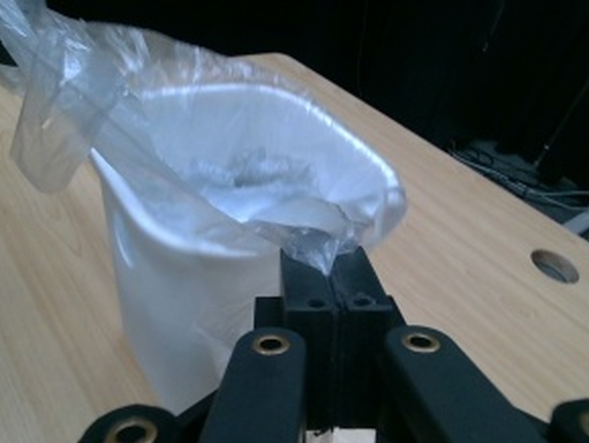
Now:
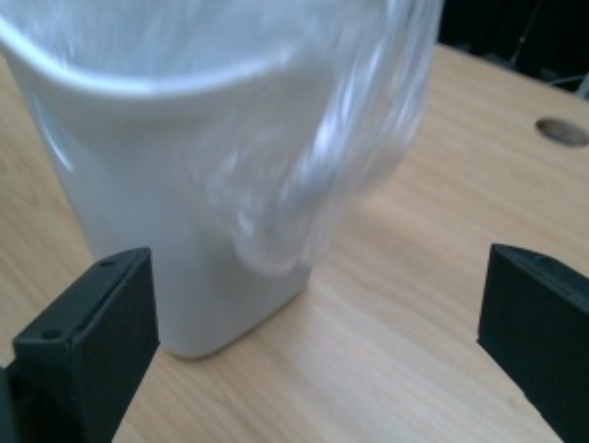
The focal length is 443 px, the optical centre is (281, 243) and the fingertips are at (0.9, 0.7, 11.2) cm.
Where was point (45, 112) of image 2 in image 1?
[122, 230]
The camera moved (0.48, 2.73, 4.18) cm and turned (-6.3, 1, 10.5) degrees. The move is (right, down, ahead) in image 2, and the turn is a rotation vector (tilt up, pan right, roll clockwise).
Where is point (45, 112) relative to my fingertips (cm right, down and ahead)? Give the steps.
In image 1: (122, 230)
Lens distortion: small
Corrected for the turn = (122, 230) rotated by (6.3, -1, -10.5) degrees = (108, 211)
Parallax in y = 211 − 112 = 99 px
Pixels from centre = 211 − 243 = -32 px
Depth = (focal length × move down − pixels from centre × move ahead) ÷ parallax = (443 × 2.73 − (-32) × 4.18) ÷ 99 = (1209.39 − (-133.76)) ÷ 99 = 1343.15 ÷ 99 = 13.6 cm
Right of the camera = (x − centre x) × depth ÷ focal length = (45 − 281) × 13.6 ÷ 443 = -7.2 cm
Down from the camera = (y − centre y) × depth ÷ focal length = (112 − 243) × 13.6 ÷ 443 = -4.0 cm
Offset = (right, down, depth) − fingertips = (-7.2, -4.0, 13.6) − (0.9, 0.7, 11.2) = (-8.1, -4.7, 2.4) cm
Would the fingertips close on that exact spot? no
